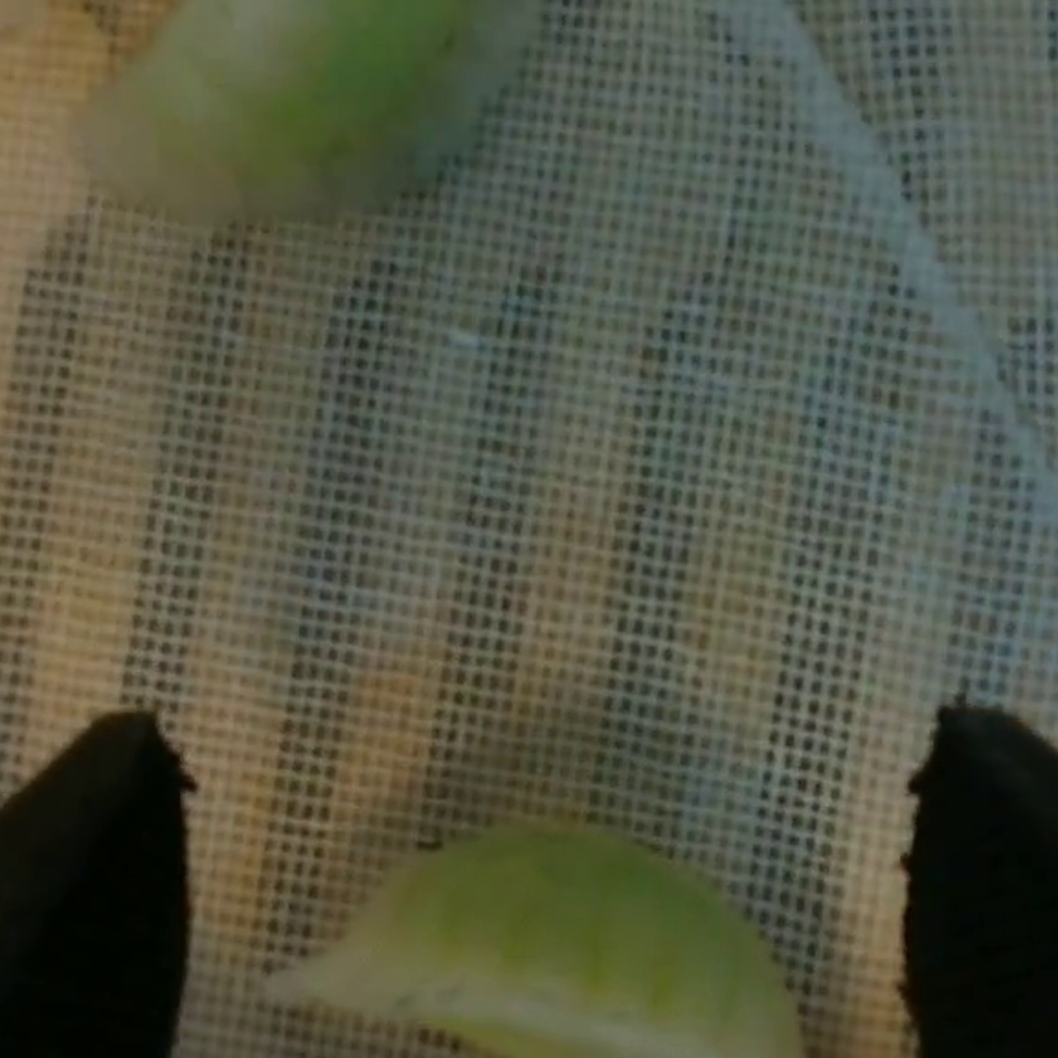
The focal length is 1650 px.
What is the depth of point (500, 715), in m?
0.14
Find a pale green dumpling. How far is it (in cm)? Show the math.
Pixel: (550, 948)
Edge pixels: (337, 940), (763, 940)
Span in pixels = 763 - 337 = 426 px
Physical span ≈ 3.4 cm
Depth = focal length · physical span / span in pixels = 1650 · 3.4 / 426 = 13.2 cm
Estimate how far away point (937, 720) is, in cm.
12.3
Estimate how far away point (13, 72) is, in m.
0.14
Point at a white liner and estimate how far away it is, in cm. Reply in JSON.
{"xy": [979, 193], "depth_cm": 13.0}
